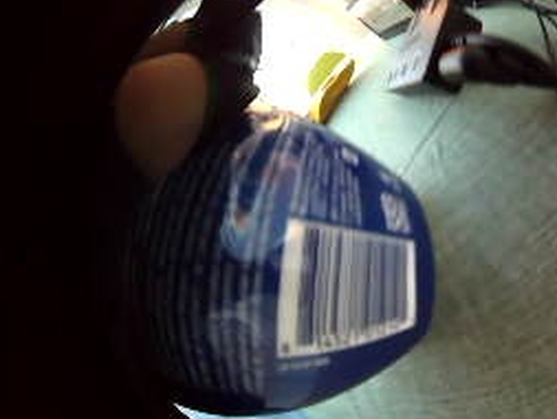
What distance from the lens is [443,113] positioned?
50mm

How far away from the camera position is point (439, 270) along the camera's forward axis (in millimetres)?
40

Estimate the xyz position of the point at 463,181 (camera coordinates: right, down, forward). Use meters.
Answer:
(0.069, -0.013, 0.037)

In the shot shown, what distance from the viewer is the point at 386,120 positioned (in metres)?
0.102

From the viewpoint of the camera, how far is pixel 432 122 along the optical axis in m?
0.057

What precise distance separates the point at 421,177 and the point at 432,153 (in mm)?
15

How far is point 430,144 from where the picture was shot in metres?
0.057

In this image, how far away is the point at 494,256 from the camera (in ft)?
0.065

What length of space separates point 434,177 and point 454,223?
0.025m

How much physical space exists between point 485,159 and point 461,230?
0.103 feet

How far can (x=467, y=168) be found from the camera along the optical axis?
3.5cm

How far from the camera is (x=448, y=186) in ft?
0.144

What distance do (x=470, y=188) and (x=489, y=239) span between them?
22mm

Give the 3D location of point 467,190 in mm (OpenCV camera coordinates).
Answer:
(68, -9, 34)

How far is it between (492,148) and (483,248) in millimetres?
41

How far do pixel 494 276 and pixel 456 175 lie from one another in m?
0.045

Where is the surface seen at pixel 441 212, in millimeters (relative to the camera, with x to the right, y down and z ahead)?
(64, 1, 45)

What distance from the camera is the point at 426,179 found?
0.056 metres
